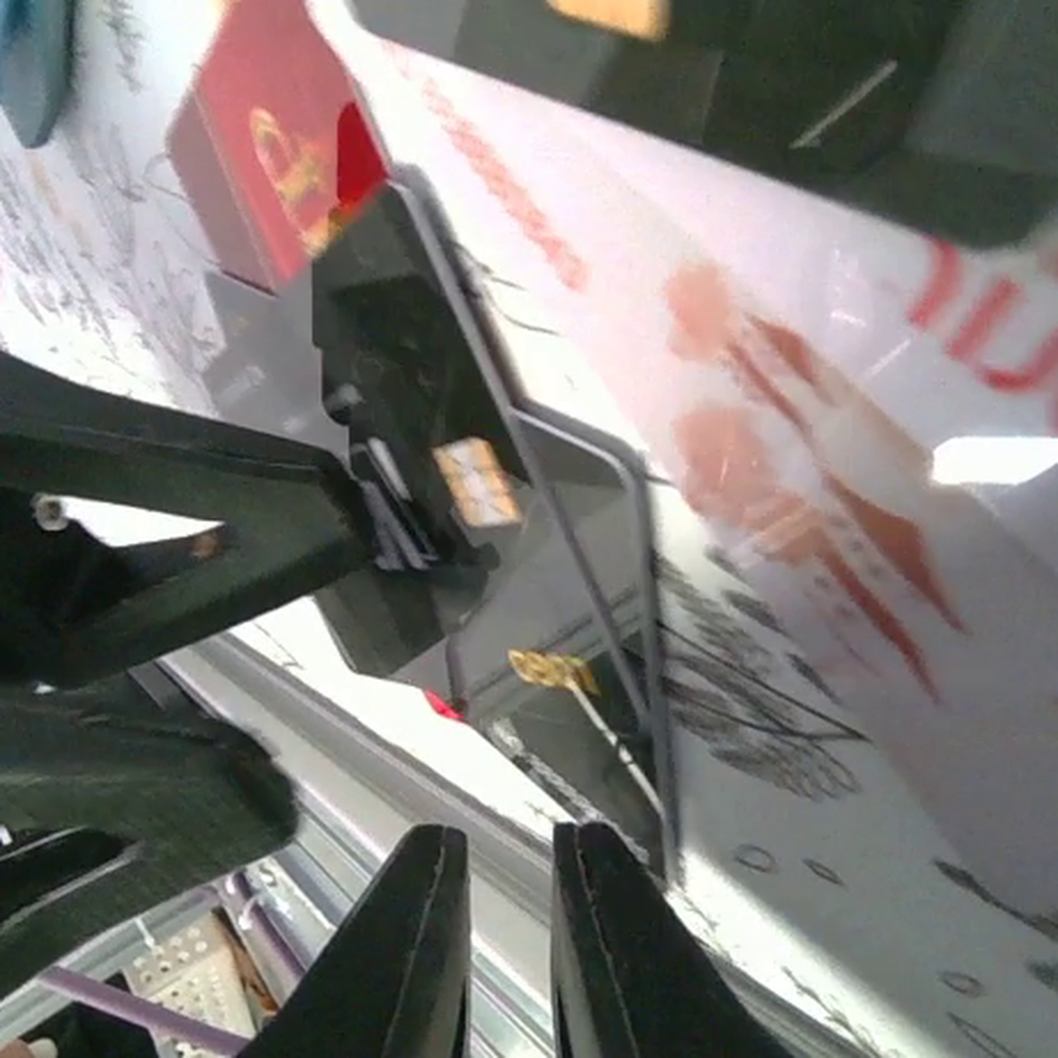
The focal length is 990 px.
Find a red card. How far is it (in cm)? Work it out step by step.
Pixel: (274, 150)
Edges: (220, 30), (319, 250)
Size in pixels = √((319 - 220)² + (250 - 30)²) = 241 px
Real size ≈ 2.4 cm
Distance from the camera = focal length × real size / size in pixels = 990 × 2.4 / 241 = 9.9 cm
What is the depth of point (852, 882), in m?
0.077
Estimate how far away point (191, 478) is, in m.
0.113
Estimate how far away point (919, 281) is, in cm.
4.6
